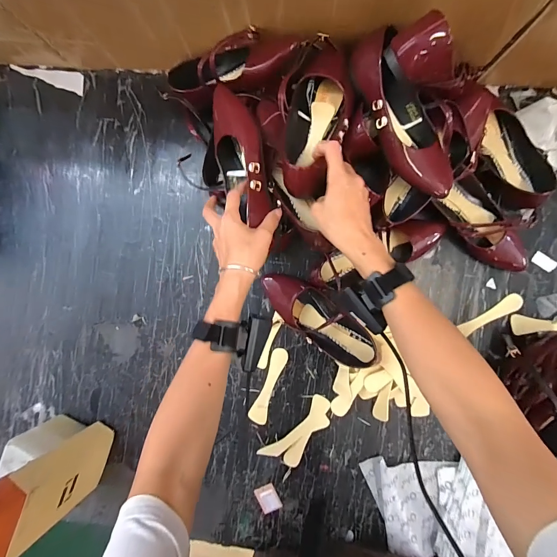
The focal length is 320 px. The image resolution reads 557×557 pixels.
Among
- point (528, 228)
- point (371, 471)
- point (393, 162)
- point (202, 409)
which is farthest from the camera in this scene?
point (371, 471)

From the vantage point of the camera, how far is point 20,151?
619mm

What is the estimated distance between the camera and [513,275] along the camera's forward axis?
556 millimetres

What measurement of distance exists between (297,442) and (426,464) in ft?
0.796

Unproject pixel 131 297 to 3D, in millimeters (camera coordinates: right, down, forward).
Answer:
(-287, 36, 617)

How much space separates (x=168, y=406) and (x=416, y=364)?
0.265 m

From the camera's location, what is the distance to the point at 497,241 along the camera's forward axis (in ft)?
1.753

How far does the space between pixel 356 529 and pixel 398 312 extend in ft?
1.658

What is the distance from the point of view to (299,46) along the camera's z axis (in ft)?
1.472

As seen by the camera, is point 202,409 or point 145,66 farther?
point 145,66

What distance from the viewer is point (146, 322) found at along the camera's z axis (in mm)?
617

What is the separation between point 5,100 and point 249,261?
0.644 m

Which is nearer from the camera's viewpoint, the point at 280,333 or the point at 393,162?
the point at 393,162

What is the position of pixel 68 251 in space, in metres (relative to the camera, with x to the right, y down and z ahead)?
(-0.407, -0.053, 0.615)

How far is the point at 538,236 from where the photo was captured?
1.805 ft

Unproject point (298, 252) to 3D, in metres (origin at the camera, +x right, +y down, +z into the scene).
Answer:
(0.038, -0.049, 0.592)

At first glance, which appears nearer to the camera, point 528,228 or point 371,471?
point 528,228

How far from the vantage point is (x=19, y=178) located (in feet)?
2.037

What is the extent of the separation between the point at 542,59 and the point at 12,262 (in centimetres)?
100.6

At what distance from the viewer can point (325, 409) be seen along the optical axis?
58.9cm

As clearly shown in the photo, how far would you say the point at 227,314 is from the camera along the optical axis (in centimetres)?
36.6

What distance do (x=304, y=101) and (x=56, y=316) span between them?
609mm

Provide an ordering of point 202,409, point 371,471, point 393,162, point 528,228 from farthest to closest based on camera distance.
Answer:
point 371,471 > point 528,228 > point 393,162 > point 202,409
